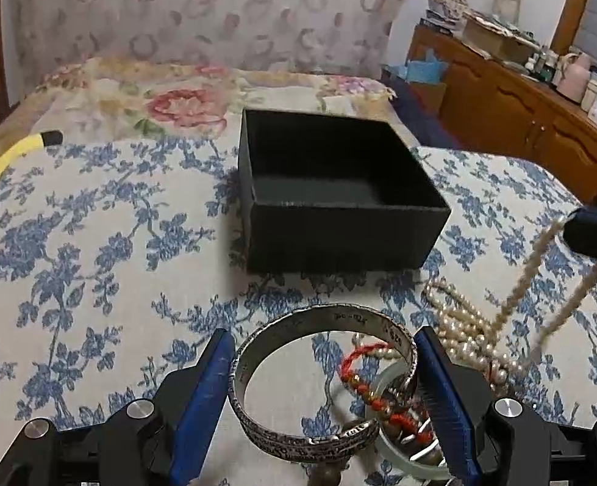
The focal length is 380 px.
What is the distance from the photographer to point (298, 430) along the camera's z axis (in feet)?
0.55

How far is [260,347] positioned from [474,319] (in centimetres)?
17.0

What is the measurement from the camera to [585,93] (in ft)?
4.01

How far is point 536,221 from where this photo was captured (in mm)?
352

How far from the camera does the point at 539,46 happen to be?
4.755 feet

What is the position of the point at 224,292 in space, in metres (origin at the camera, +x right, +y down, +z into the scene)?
(-0.045, 0.030, 0.225)

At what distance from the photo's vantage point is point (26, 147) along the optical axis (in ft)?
1.63

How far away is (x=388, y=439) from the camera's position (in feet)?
0.53

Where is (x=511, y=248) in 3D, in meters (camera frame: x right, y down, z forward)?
(0.195, 0.006, 0.306)

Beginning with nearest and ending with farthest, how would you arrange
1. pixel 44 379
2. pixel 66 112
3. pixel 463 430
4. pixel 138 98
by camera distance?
pixel 463 430
pixel 44 379
pixel 66 112
pixel 138 98

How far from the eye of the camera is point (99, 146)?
320mm

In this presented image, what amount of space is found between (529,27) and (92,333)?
238.2 cm

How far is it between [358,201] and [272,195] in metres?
0.07

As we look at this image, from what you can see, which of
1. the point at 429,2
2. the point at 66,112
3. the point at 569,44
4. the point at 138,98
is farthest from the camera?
the point at 429,2

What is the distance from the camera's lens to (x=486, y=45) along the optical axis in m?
1.51

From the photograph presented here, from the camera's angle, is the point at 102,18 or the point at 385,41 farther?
the point at 385,41

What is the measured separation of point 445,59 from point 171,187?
79.05 inches

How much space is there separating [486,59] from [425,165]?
5.158ft

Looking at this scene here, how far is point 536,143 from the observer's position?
4.283ft

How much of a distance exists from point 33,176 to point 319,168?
26.5 cm

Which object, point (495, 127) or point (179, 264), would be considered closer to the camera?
point (179, 264)

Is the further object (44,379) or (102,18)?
(102,18)

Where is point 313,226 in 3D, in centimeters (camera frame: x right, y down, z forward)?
(0.8, -1.0, 21.5)
